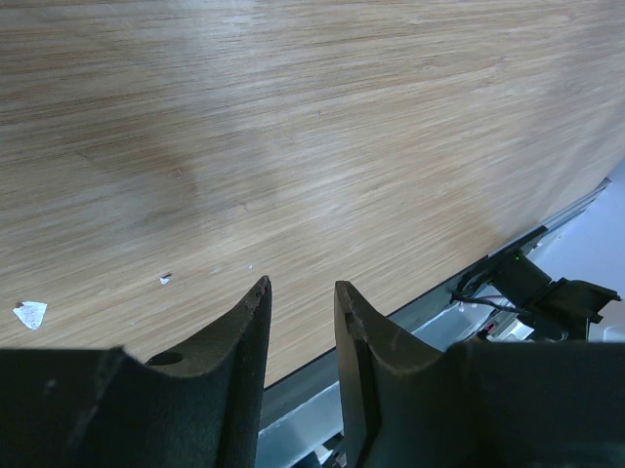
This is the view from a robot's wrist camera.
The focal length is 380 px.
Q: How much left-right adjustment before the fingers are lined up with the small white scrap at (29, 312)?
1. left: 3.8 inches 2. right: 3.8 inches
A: 1
